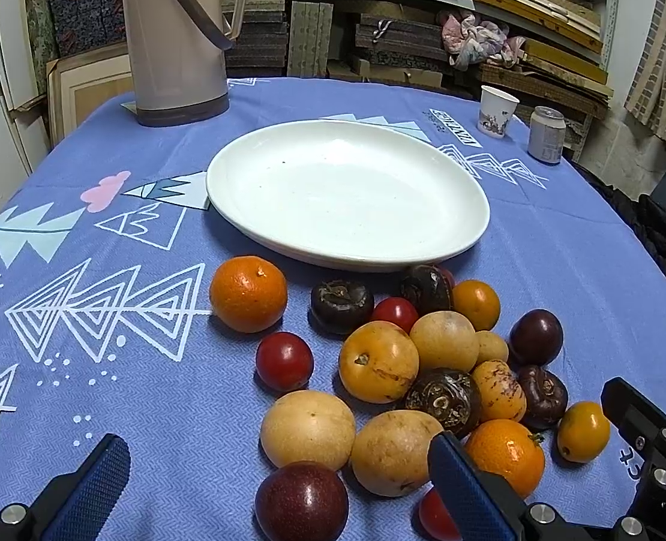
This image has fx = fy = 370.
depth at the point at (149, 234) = 29.3 cm.
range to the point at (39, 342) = 19.5 cm.
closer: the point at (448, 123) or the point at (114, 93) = The point at (448, 123).
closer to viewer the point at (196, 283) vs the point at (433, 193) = The point at (196, 283).
